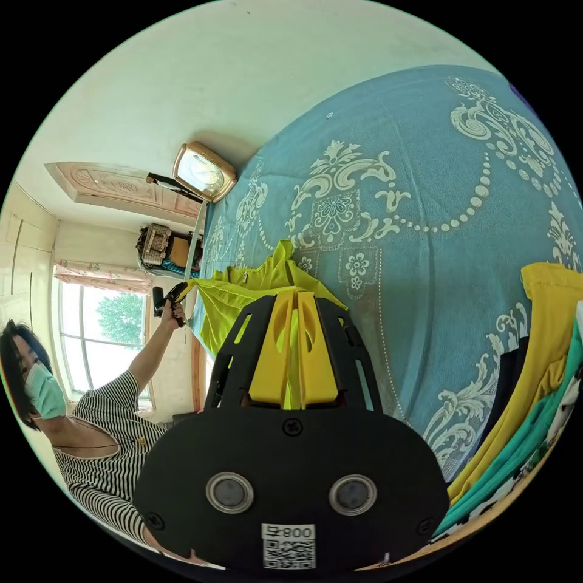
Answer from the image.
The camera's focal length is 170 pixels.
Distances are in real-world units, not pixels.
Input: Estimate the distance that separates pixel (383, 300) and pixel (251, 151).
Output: Approximately 78.2cm
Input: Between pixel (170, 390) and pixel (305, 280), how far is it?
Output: Approximately 350.8cm
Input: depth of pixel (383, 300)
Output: Approximately 18.6cm
